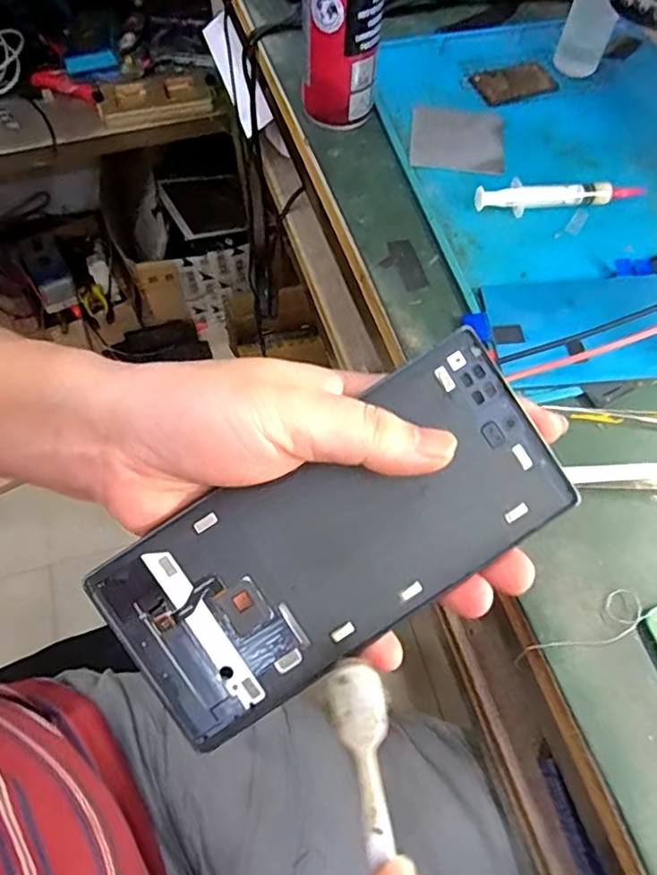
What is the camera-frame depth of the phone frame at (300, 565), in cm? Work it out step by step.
Edge pixels: (136, 667), (524, 408)
Real span across the view ≈ 16.6 cm
Span in the image = √((524 - 136)² + (667 - 408)²) = 467 px
Focal length ≈ 570 px
Distance from the camera = focal length × real span / span in the image = 570 × 16.6 / 467 = 20.3 cm
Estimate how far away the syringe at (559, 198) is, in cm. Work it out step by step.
Edge pixels: (474, 198), (642, 195)
Real span across the view ≈ 11.3 cm
Span in the image = √((642 - 474)² + (198 - 195)²) = 168 px
Distance from the camera = focal length × real span / span in the image = 570 × 11.3 / 168 = 38.3 cm
